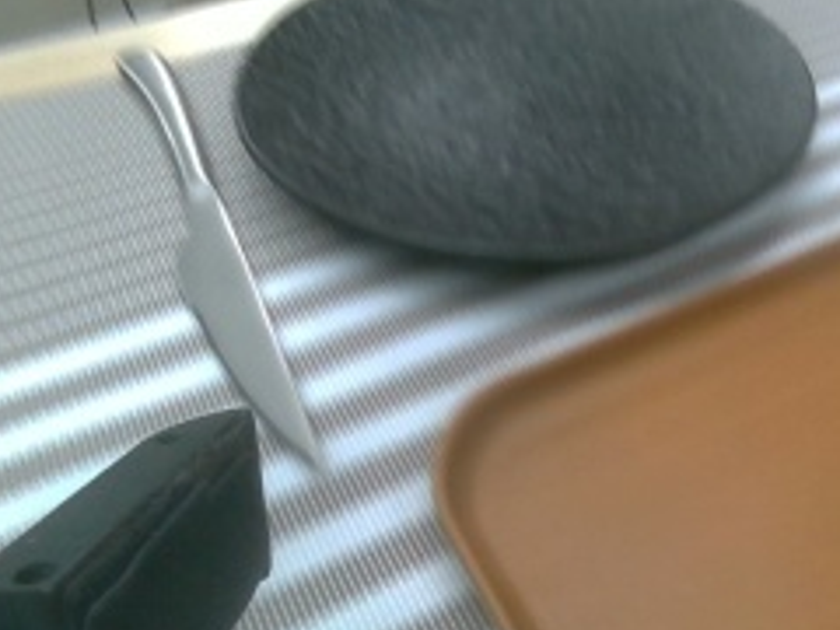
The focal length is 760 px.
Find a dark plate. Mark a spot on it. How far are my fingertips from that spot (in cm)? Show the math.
Where the fingertips would meet: pixel (590, 442), depth ≈ 11.4 cm
Dark plate: pixel (526, 117), depth ≈ 27.8 cm
Forward = object depth − fingertip depth = 27.8 − 11.4 = 16.4 cm
Right of the fingertips ≈ -0.9 cm
Down from the fingertips ≈ -10.8 cm
Distance = √(forward² + right² + down²) = √(16.4² + (-0.9)² + (-10.8)²) = 19.7 cm
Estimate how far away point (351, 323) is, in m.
0.226
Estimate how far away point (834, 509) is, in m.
0.188
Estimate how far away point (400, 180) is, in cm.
24.8
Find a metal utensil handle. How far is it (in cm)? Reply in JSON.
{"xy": [141, 64], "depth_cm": 30.6}
